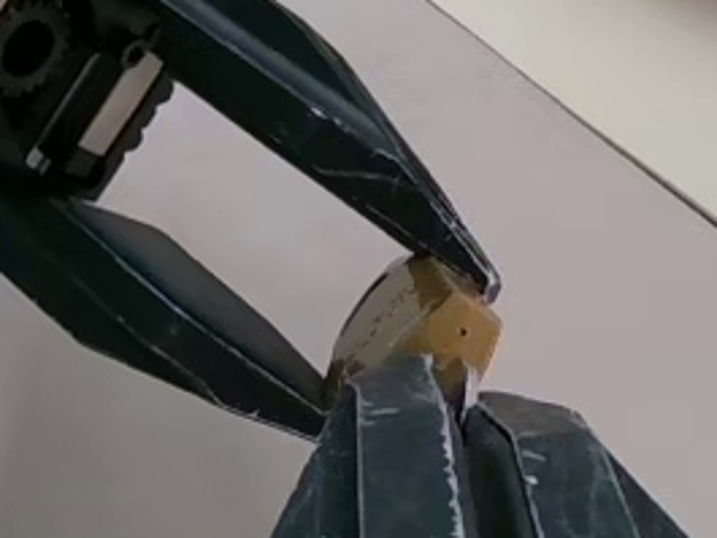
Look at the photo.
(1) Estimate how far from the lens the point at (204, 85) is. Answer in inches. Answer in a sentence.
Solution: The distance between the lens and the point at (204, 85) is 5.6 in.
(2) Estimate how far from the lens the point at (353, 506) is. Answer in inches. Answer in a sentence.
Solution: The distance between the lens and the point at (353, 506) is 2.8 in.
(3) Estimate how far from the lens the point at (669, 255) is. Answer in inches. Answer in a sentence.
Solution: The distance between the lens and the point at (669, 255) is 12.0 in.
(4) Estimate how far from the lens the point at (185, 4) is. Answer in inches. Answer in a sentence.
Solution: The distance between the lens and the point at (185, 4) is 5.4 in.
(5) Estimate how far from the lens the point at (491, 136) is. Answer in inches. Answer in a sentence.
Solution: The distance between the lens and the point at (491, 136) is 13.5 in.
